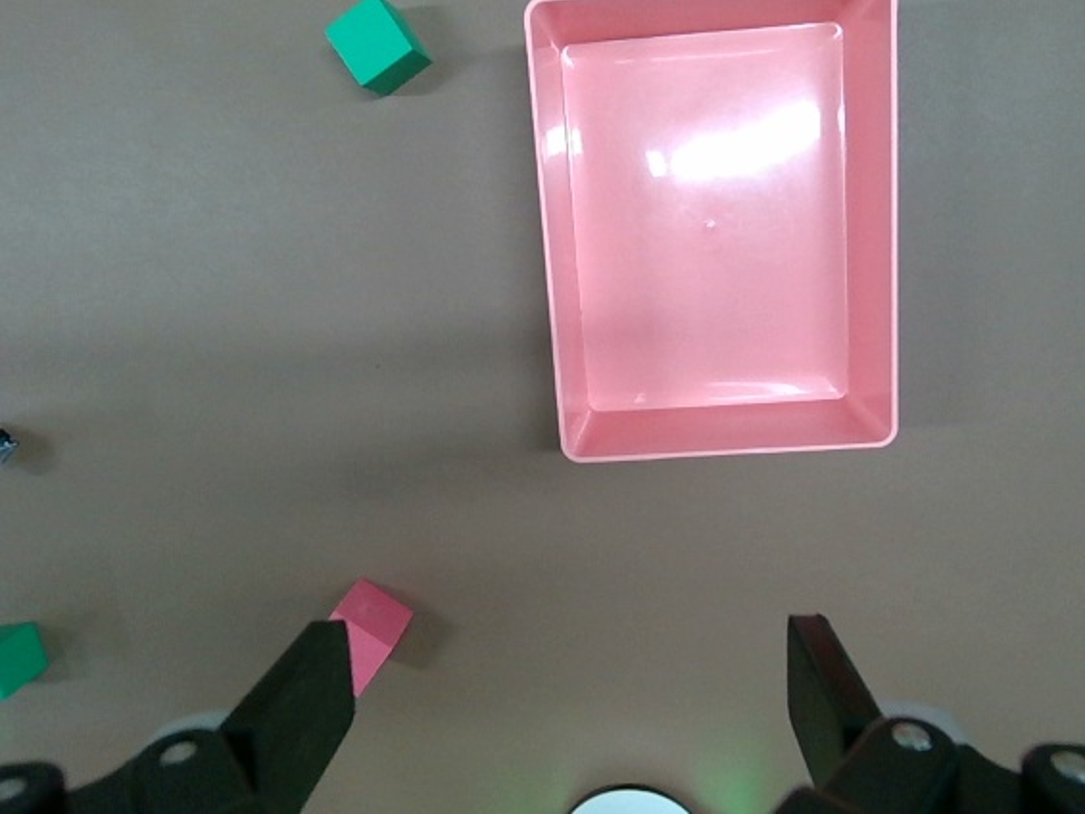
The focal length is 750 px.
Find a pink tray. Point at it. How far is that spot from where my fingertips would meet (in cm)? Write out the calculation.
Where the fingertips would meet: at (570, 626), depth ≈ 16.4 cm
Pink tray: at (715, 118), depth ≈ 58.1 cm
Ahead = object depth - fingertip depth = 58.1 - 16.4 = 41.7 cm
Right of the fingertips ≈ 8.6 cm
Down from the fingertips ≈ -24.6 cm
Straight-line distance = sqrt(ahead^2 + right^2 + down^2) = sqrt(41.7^2 + 8.6^2 + (-24.6)^2) = 49.2 cm
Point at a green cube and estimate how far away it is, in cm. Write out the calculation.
Location: (373, 37)
Edges: (349, 67), (407, 23)
Size in pixels = sqrt((407 - 349)^2 + (67 - 23)^2) = 73 px
Real size ≈ 5.3 cm
Depth = focal length * real size / size in pixels = 750 * 5.3 / 73 = 54.5 cm
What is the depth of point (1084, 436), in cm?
61.7
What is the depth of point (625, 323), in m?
0.622
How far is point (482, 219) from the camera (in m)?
0.611
